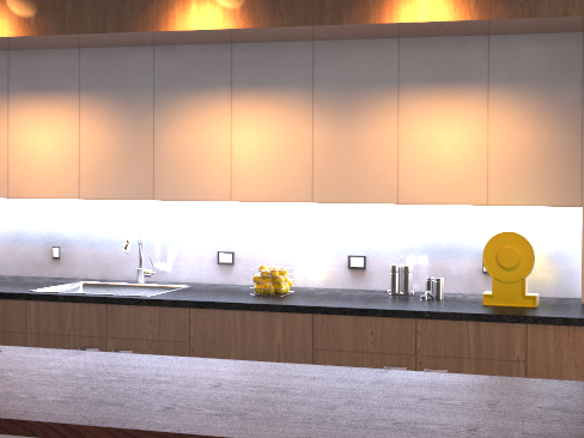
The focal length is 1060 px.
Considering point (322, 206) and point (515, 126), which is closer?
point (515, 126)

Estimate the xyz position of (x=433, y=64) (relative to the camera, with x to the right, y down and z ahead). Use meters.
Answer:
(0.75, -0.83, 5.59)

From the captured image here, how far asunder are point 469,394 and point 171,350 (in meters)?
2.33

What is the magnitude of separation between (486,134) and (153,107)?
194 centimetres

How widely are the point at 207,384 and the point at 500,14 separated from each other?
2308mm

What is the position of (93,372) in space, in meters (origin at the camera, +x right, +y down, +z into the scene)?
(-0.73, 0.57, 4.00)

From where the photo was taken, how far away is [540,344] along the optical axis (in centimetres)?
492

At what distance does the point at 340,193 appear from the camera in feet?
19.0

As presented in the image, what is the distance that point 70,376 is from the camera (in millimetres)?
3937

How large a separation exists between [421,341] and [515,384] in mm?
1378

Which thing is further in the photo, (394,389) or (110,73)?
(110,73)

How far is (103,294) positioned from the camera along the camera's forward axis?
5.76 meters

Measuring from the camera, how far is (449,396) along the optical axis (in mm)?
3555

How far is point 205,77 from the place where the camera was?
6039 mm

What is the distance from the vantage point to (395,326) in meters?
5.16

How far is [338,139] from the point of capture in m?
5.79

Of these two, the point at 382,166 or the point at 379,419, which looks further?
the point at 382,166

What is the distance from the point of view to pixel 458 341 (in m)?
5.05

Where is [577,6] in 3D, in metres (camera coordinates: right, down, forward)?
(1.32, -0.98, 4.80)

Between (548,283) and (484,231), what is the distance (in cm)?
44

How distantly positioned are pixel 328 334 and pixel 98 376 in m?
1.61

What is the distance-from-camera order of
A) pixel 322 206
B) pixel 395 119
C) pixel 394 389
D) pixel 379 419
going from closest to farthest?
pixel 379 419 → pixel 394 389 → pixel 395 119 → pixel 322 206

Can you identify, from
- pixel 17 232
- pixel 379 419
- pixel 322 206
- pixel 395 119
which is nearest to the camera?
pixel 379 419
